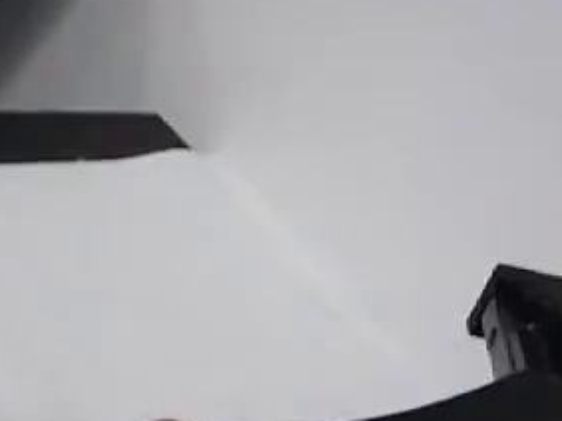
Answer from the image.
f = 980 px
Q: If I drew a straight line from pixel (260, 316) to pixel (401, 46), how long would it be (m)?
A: approximately 0.258 m
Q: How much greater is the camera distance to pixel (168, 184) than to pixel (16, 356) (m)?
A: approximately 0.270 m
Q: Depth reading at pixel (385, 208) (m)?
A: approximately 0.866 m
